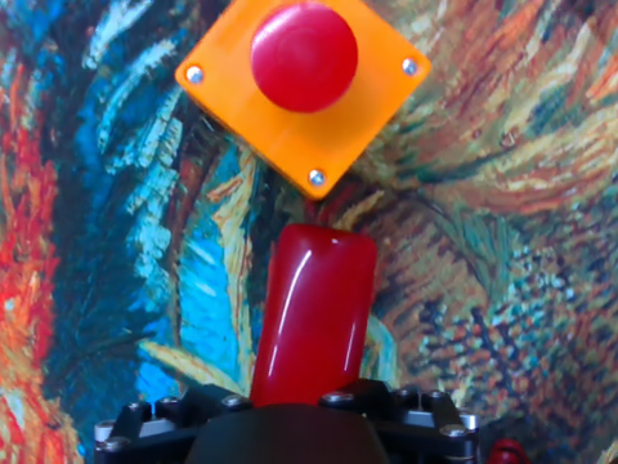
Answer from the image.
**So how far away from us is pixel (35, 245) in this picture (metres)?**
The camera is 0.291 metres from pixel (35, 245).

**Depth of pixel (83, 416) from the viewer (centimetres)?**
It's roughly 29.4 centimetres from the lens.

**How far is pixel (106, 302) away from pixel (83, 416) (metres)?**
Estimated: 0.060 metres.

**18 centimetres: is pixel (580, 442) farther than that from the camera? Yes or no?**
yes

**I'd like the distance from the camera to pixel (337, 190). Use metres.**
Estimated at 0.297 metres.

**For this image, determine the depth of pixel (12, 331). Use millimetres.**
290 millimetres from the camera.

